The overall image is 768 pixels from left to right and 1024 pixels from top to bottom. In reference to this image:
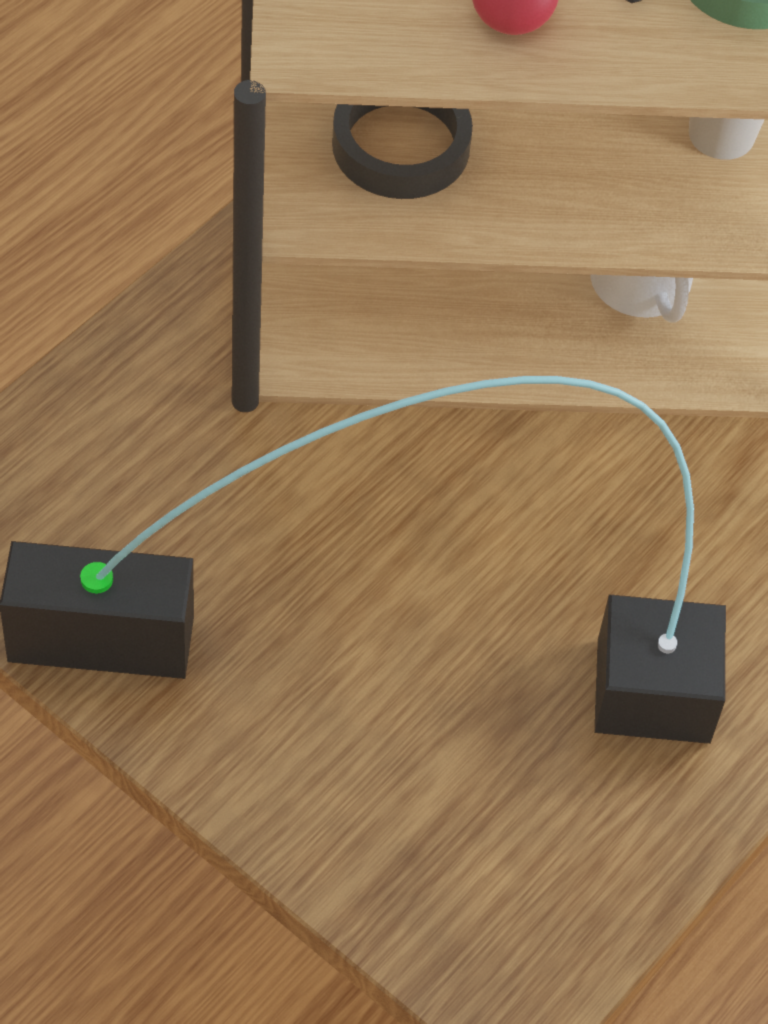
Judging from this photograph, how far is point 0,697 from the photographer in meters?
2.499

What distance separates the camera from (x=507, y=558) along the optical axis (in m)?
1.827

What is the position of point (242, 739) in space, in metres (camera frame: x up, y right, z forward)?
(-0.155, -0.096, 1.736)

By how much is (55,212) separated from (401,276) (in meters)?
0.972

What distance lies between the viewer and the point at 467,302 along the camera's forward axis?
6.367 ft

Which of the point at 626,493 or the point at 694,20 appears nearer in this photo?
the point at 694,20

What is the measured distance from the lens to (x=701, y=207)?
1790 mm

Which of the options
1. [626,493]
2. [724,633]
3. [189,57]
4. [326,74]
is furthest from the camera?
[189,57]

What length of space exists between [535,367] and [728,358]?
147mm

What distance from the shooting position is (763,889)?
7.976 feet

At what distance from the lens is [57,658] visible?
1747mm

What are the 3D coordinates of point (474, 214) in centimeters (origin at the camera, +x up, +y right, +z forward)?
(20.7, 6.3, 177.5)

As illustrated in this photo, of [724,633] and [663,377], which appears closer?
[724,633]

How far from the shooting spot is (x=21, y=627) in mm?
1715

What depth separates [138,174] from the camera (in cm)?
286.9

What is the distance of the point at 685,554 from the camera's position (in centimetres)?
170.2

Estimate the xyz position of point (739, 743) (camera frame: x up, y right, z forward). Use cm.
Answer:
(-15.9, 24.4, 175.5)

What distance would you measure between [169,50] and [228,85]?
87mm

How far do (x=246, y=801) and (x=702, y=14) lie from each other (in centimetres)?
60.1

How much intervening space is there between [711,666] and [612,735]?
0.090 metres

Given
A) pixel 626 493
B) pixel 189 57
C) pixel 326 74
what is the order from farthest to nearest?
pixel 189 57 > pixel 626 493 > pixel 326 74

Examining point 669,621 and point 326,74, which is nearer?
point 326,74

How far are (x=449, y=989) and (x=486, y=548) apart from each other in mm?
338
